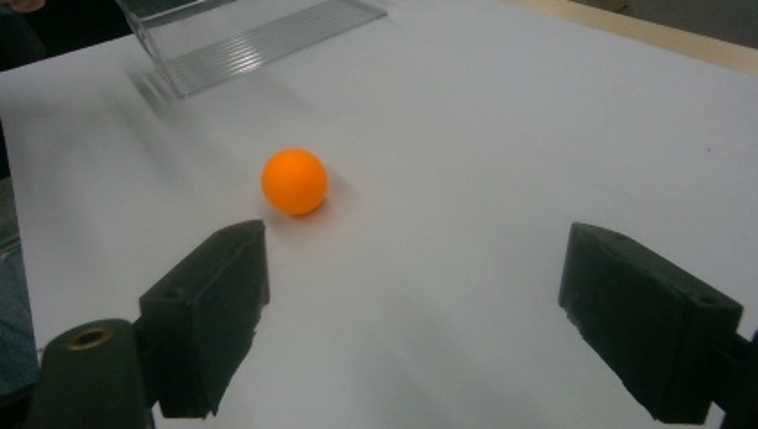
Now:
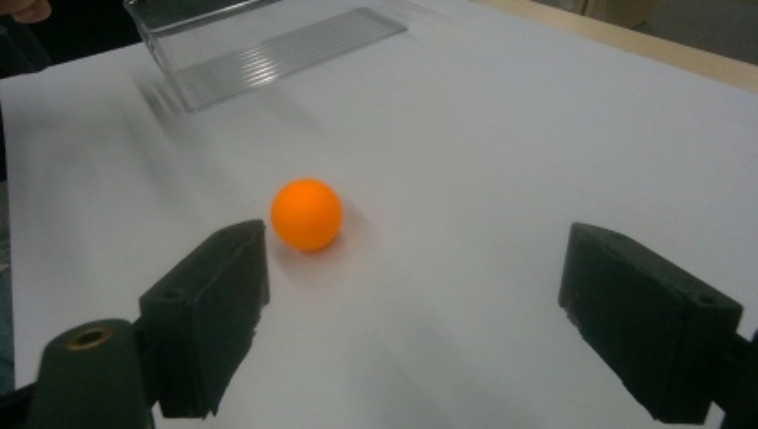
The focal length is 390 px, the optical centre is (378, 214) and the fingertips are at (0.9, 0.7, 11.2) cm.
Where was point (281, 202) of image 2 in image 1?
[271, 170]
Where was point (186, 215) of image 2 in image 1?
[184, 191]
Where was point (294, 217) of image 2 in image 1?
[283, 183]
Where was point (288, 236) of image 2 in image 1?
[278, 201]
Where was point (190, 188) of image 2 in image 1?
[187, 167]
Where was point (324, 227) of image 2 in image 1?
[311, 194]
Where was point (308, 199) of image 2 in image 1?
[296, 167]
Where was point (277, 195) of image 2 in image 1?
[268, 163]
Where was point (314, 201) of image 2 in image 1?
[302, 169]
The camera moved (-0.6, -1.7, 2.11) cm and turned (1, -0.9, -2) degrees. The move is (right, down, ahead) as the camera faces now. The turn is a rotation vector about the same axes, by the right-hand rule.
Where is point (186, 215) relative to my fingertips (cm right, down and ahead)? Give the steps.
In image 1: (184, 191)
Lens distortion: small
Corrected for the turn = (184, 191) rotated by (-1, 0.9, 2) degrees = (193, 191)
Shift in y = 191 − 215 = -24 px
Pixels from centre = 191 − 214 = -23 px
Depth = (focal length × move down − pixels from centre × move ahead) / shift = (390 × (-1.7) − (-23) × 2.11) / (-24) = (-663 − (-48.53)) / (-24) = -614.47 / (-24) = 25.6 cm
Right of the camera = (x − centre x) × depth / focal length = (186 − 378) × 25.6 / 390 = -12.6 cm
Down from the camera = (y − centre y) × depth / focal length = (215 − 214) × 25.6 / 390 = 0.1 cm
From the fingertips = (right, down, depth) − fingertips = (-12.6, 0.1, 25.6) − (0.9, 0.7, 11.2) = (-13.5, -0.6, 14.4) cm
Between the fingers? no
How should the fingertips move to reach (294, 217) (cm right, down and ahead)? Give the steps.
In image 1: (283, 183)
Lens distortion: small
Corrected for the turn = (283, 183) rotated by (-1, 0.9, 2) degrees = (291, 187)
Shift in y = 187 − 217 = -30 px
Pixels from centre = 187 − 214 = -27 px
Depth = (focal length × move down − pixels from centre × move ahead) / shift = (390 × (-1.7) − (-27) × 2.11) / (-30) = (-663 − (-56.97)) / (-30) = -606.03 / (-30) = 20.2 cm
Right of the camera = (x − centre x) × depth / focal length = (294 − 378) × 20.2 / 390 = -4.4 cm
Down from the camera = (y − centre y) × depth / focal length = (217 − 214) × 20.2 / 390 = 0.2 cm
From the fingertips = (right, down, depth) − fingertips = (-4.4, 0.2, 20.2) − (0.9, 0.7, 11.2) = (-5.3, -0.5, 9.0) cm
Between the fingers? no
